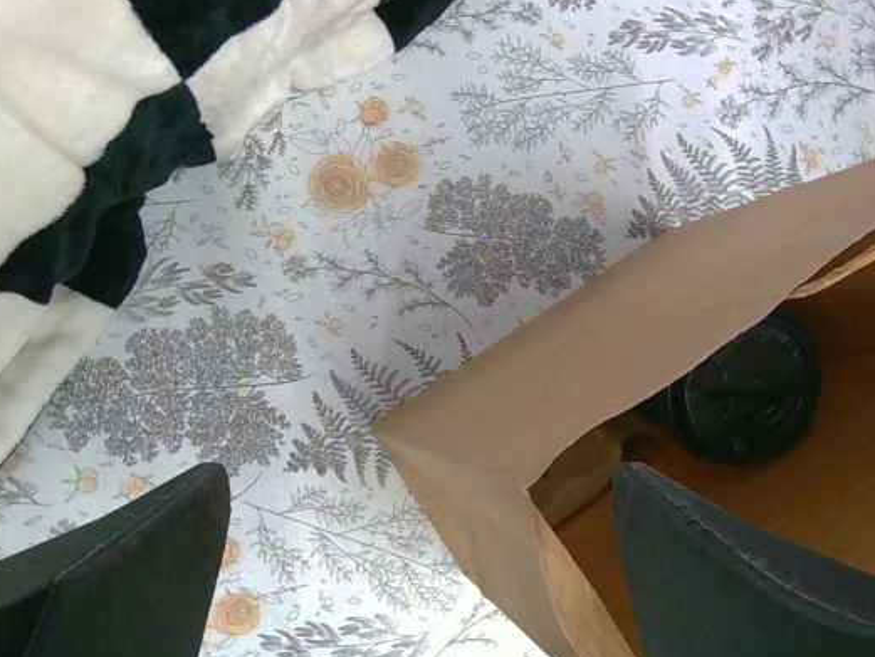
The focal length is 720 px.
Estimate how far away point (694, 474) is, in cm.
40.9
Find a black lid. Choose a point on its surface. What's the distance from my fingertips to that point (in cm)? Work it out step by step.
Where the fingertips would meet: pixel (424, 468), depth ≈ 14.9 cm
Black lid: pixel (741, 402), depth ≈ 37.0 cm
Ahead = object depth − fingertip depth = 37.0 − 14.9 = 22.1 cm
Right of the fingertips ≈ 16.0 cm
Down from the fingertips ≈ -0.6 cm
Straight-line distance = √(ahead² + right² + down²) = √(22.1² + 16.0² + (-0.6)²) = 27.3 cm
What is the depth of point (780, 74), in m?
0.55
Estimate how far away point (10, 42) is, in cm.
28.6
